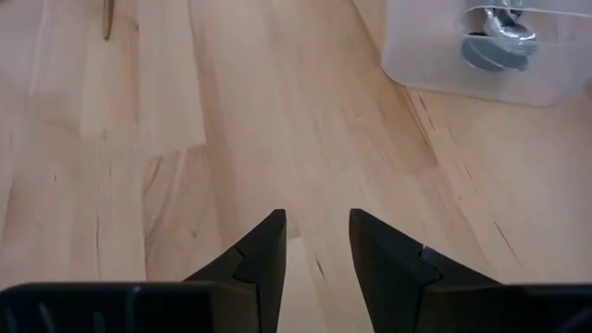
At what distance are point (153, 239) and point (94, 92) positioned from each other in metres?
0.14

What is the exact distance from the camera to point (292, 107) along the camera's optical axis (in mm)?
211

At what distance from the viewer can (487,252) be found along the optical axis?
15.9 cm

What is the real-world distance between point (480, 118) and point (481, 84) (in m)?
0.03

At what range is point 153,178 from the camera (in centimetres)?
19.7

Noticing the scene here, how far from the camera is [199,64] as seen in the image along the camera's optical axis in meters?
0.24

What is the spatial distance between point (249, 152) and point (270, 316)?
0.445 feet

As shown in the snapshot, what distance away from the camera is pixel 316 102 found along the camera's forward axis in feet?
0.69

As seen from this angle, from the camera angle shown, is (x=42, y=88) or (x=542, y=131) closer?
(x=542, y=131)

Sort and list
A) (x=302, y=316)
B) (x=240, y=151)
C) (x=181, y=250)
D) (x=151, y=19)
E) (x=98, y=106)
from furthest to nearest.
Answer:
1. (x=151, y=19)
2. (x=98, y=106)
3. (x=240, y=151)
4. (x=181, y=250)
5. (x=302, y=316)

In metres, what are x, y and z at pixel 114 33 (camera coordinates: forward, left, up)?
(0.262, 0.159, 0.118)

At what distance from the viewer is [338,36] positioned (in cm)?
23.7

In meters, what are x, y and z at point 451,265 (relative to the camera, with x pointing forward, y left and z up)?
(0.066, -0.035, -0.022)

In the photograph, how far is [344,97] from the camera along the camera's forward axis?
211mm

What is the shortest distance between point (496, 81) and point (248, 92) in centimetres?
17.3

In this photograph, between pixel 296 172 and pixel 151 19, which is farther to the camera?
pixel 151 19

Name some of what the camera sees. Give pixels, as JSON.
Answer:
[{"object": "clear tub", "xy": [481, 75]}]

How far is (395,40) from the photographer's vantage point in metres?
0.23
